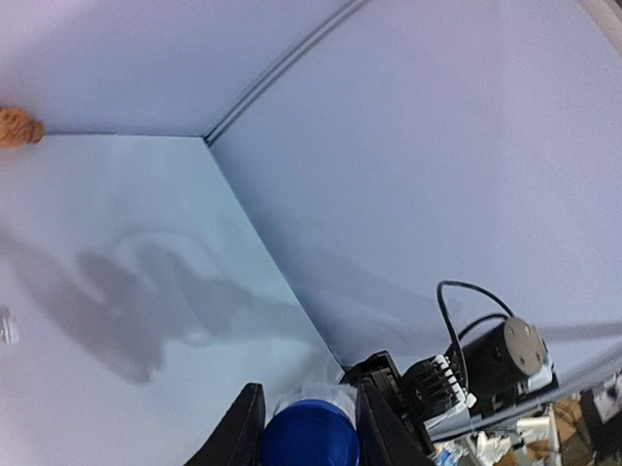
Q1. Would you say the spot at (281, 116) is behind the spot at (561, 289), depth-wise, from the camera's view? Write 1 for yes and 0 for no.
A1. 1

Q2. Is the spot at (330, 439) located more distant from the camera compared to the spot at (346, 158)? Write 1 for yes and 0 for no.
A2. 0

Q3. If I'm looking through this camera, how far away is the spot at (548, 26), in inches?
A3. About 18.7 inches

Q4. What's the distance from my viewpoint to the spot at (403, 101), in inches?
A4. About 25.6 inches

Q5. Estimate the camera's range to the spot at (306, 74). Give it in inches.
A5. About 28.8 inches

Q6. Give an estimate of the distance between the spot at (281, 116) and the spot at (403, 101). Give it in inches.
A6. About 11.8 inches

